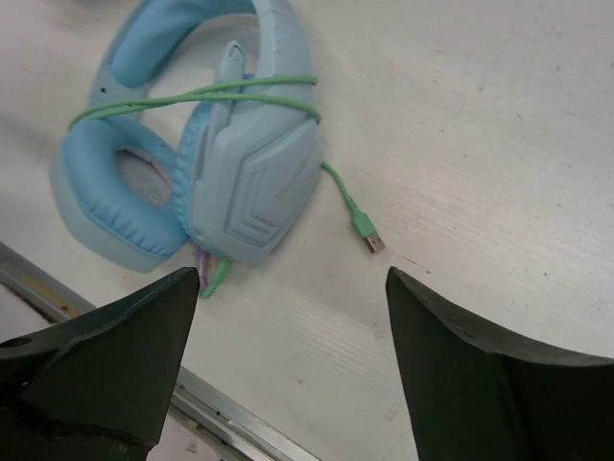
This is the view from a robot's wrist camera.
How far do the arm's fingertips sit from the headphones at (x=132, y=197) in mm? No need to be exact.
122
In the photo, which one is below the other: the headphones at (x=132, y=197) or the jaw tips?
the jaw tips
